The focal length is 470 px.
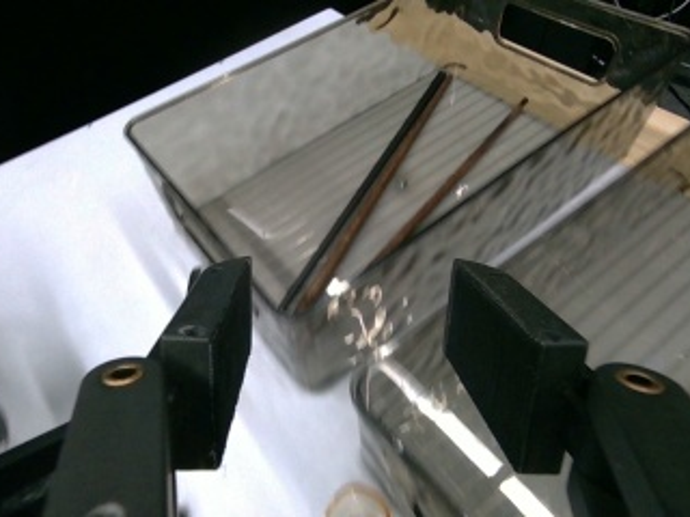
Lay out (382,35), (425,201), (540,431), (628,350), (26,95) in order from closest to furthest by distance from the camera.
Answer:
1. (540,431)
2. (628,350)
3. (425,201)
4. (382,35)
5. (26,95)

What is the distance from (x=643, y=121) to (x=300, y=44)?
201 mm

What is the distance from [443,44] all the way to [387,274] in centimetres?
25.6

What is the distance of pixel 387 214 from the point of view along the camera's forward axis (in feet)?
0.944

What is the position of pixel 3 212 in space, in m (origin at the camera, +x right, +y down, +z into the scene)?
(-0.240, -0.033, 0.307)

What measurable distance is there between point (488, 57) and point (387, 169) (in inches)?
5.03

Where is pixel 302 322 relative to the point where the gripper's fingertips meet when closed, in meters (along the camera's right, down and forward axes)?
(-0.014, 0.016, 0.053)

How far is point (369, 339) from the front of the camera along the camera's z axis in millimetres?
218

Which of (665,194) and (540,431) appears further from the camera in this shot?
(665,194)

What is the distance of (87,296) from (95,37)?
1.233 feet

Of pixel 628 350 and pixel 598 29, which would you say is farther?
pixel 598 29

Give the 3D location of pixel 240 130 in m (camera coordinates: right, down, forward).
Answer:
(-0.065, -0.080, 0.286)

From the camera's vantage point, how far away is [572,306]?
0.805 ft

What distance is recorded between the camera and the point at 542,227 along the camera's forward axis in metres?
0.280

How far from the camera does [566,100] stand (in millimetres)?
324

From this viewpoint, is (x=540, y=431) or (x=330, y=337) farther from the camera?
(x=330, y=337)

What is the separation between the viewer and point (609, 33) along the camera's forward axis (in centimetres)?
28.2

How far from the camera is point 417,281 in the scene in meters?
0.209

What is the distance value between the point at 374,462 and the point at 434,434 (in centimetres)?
4.6

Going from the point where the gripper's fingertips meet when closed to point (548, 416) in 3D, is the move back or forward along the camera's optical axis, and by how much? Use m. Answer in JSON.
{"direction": "back", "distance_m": 0.039}

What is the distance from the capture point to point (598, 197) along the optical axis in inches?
7.58

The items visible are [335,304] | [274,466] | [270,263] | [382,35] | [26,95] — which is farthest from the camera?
[26,95]

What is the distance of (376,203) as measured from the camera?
294mm

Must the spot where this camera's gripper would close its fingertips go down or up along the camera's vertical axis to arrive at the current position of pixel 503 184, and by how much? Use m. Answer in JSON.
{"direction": "up", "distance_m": 0.038}

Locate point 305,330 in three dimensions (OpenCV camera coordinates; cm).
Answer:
(-1.5, 2.6, 17.1)

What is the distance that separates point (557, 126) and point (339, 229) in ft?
0.560

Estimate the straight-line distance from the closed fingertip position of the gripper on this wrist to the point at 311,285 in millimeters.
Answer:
145
